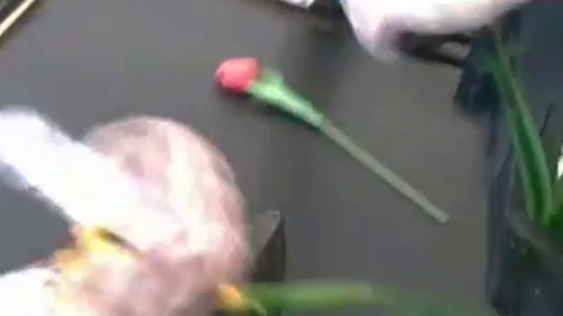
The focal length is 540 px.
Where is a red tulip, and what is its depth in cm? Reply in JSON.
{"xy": [237, 75], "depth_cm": 63.2}
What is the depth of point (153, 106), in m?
0.594
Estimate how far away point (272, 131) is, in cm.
62.2
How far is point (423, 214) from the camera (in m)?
0.607
